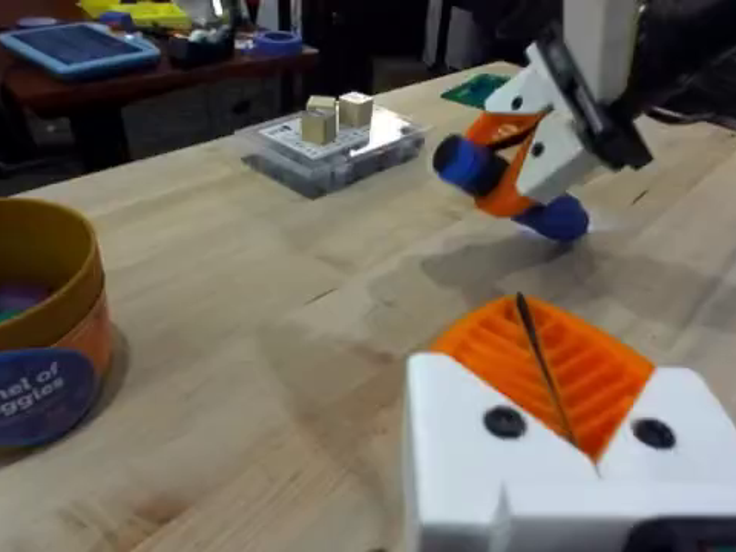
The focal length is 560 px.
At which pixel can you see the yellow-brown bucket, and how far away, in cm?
[3,382], 28.1 cm

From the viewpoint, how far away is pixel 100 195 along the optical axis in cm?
56.8

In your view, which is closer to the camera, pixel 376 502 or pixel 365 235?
pixel 376 502

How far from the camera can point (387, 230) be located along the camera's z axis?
541mm

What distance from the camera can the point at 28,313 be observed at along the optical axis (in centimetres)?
27.0

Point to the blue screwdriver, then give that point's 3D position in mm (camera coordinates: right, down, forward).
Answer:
(468, 161), at (71, -80, 391)

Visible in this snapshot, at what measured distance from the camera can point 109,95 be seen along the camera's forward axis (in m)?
1.137

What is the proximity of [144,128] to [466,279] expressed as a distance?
2269 mm

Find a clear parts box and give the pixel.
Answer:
[335,138]

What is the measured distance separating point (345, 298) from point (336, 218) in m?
0.128

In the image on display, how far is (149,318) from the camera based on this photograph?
0.422 m

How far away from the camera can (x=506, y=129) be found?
0.410m

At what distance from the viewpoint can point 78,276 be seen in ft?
0.974

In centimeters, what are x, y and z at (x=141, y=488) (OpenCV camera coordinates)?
(-12.3, 11.6, 30.7)

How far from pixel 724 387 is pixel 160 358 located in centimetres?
39.9

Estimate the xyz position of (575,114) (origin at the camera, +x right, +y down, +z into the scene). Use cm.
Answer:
(13.1, -10.2, 34.8)

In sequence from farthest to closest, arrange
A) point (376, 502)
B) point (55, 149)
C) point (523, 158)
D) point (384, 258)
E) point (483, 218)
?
point (55, 149), point (483, 218), point (384, 258), point (523, 158), point (376, 502)

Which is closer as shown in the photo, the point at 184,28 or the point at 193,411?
the point at 193,411

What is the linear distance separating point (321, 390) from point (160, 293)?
165 millimetres

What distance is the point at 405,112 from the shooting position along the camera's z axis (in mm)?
873
